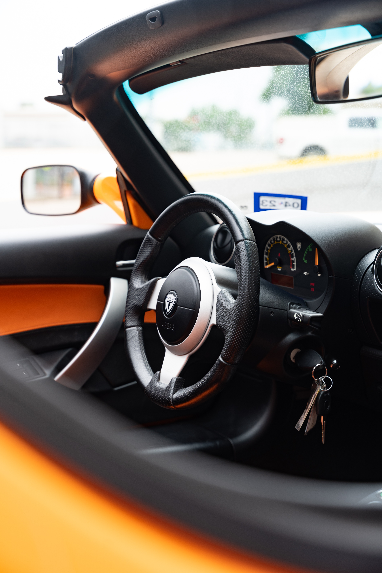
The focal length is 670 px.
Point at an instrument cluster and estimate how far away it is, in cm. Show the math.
Position in the image: (295, 264)
Endpoints: (267, 237), (323, 293)
Size in pixels = √((323 - 267)² + (293 - 237)²) = 79 px
Physical size ≈ 14.2 cm
Depth = focal length × physical size / size in pixels = 670 × 14.2 / 79 = 120.4 cm
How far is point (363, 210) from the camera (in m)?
1.23
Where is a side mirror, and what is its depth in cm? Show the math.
Position in the image: (56, 190)
Endpoints: (21, 189), (92, 191)
Size in pixels = √((92 - 21)² + (191 - 189)²) = 71 px
Physical size ≈ 15.4 cm
Depth = focal length × physical size / size in pixels = 670 × 15.4 / 71 = 145.3 cm
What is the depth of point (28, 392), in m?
0.62
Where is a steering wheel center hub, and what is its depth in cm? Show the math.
Position in the image: (178, 305)
Endpoints: (170, 344), (185, 266)
Size in pixels = √((185 - 170)² + (344 - 266)²) = 79 px
Physical size ≈ 12.5 cm
Depth = focal length × physical size / size in pixels = 670 × 12.5 / 79 = 106.0 cm
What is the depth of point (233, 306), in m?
0.99
